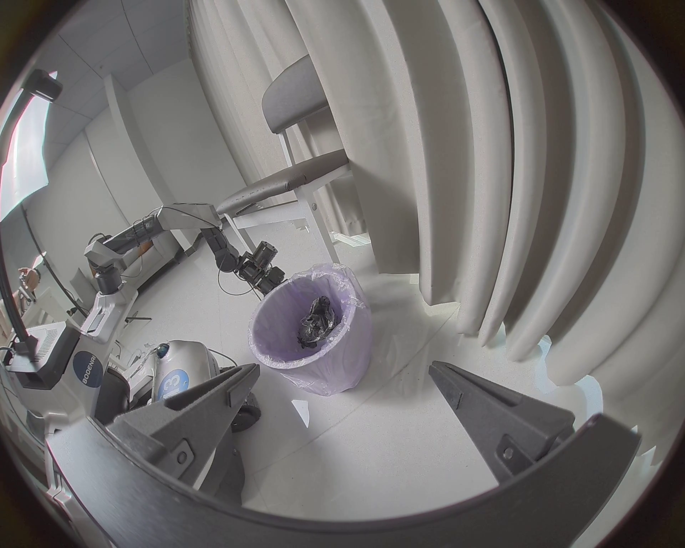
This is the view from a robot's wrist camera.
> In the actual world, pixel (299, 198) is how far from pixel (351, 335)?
About 27.2 centimetres
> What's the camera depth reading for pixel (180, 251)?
About 193.5 centimetres
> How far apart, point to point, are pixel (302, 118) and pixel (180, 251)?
About 243.0 centimetres
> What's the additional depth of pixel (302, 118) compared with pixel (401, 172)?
About 14.0 centimetres
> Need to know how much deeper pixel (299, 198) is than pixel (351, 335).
About 6.3 centimetres
